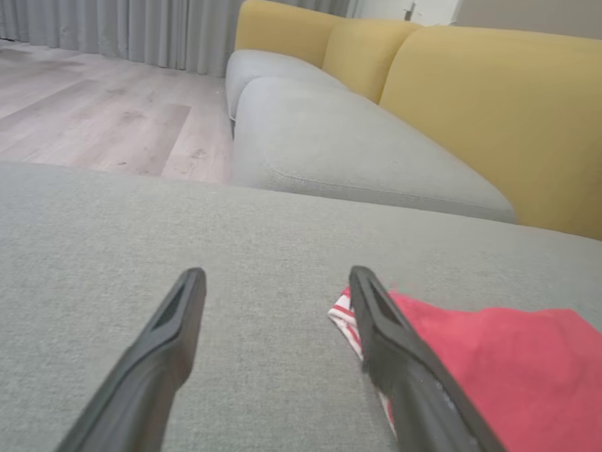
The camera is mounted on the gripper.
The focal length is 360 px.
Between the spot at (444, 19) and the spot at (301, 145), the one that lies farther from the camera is the spot at (444, 19).
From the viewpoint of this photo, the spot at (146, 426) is 59 mm away.
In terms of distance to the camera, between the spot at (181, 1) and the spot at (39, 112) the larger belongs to the spot at (181, 1).
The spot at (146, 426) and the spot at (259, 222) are 309 mm apart.
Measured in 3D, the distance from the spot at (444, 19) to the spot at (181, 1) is 2367 mm.
